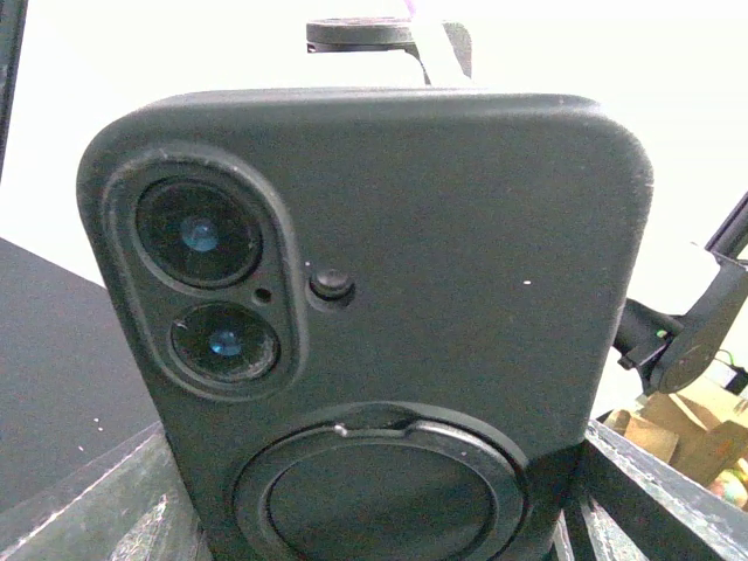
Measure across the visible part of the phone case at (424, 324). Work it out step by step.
Actual size: about 7.8 cm
Edges: (122, 324), (617, 324)
Apparent size = 617 - 122 = 495 px
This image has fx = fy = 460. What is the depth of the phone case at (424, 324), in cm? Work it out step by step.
Depth = focal length * actual size / apparent size = 460 * 7.8 / 495 = 7.2 cm
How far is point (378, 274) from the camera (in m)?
0.066
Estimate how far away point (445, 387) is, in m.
0.077
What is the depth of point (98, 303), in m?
0.658
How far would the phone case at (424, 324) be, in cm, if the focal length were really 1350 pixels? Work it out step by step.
Depth = focal length * actual size / apparent size = 1350 * 7.8 / 495 = 21.3 cm
